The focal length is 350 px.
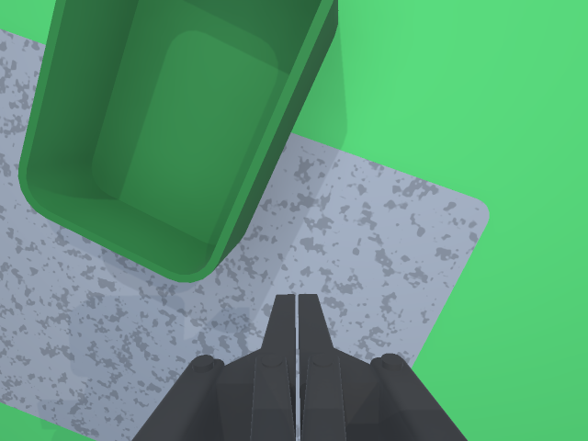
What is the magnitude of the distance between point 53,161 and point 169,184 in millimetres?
54

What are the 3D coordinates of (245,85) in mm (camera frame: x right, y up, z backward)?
(-24, 68, -176)

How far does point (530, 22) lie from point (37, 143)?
0.23 m

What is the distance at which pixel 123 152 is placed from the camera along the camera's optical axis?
0.19m

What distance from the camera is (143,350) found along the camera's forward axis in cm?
22.8

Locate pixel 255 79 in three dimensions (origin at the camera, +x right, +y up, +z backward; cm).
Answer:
(-1.9, 7.1, -17.4)

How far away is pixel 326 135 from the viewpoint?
0.18 metres

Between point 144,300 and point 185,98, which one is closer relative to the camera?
point 185,98

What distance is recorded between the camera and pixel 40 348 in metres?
0.24

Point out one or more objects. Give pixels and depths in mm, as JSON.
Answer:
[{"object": "tray", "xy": [168, 120], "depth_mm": 185}]

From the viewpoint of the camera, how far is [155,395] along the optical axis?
0.24 m

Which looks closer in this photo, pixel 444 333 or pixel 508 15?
pixel 508 15

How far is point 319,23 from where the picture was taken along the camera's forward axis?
0.13 m

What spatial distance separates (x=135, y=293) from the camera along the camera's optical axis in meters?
0.22

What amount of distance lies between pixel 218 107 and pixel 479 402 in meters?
0.23

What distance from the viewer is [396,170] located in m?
0.18

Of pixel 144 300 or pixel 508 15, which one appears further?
pixel 144 300

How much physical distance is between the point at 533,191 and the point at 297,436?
0.20 meters
